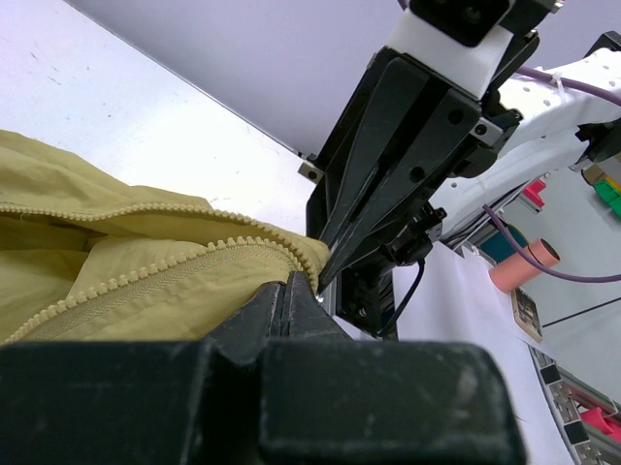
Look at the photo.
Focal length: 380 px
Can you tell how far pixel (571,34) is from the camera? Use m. 0.586 metres
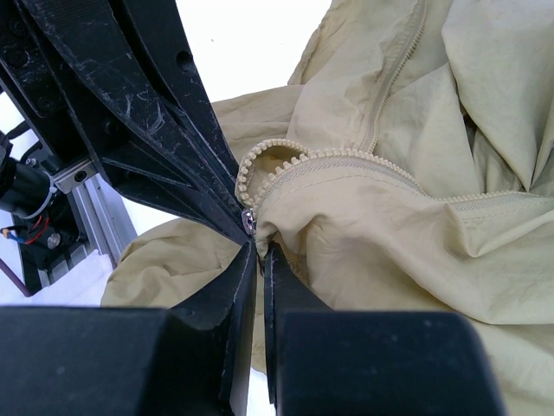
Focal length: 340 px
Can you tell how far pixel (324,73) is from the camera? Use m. 0.326 metres
